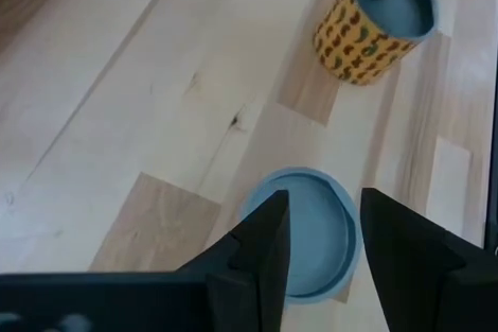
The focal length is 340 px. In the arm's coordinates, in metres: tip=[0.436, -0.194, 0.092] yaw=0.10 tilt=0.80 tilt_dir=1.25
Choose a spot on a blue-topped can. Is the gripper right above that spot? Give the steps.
Blue-topped can: at (306, 228)
Where the gripper would land: (246, 235)
Offset right in the picture ≈ 0.024 m
Offset up in the picture ≈ 0.002 m
Picture right, in the arm's axes = (cos(yaw), sin(yaw)) = (cos(0.10), sin(0.10)) = (0.995, 0.100)
Picture up, in the arm's axes = (-sin(yaw), cos(yaw)) = (-0.100, 0.995)
Move = offset right × picture right + offset up × picture up = 0.024 × (0.995, 0.100) + 0.002 × (-0.100, 0.995) = (0.024, 0.004) m
New position = tip + move = (0.436, -0.194) + (0.024, 0.004) = (0.460, -0.190) m
Length of the move = √(0.024² + 0.004²) = 0.024 m
Lined up (within 0.02 m)? 0.024 ≥ 0.02, so no
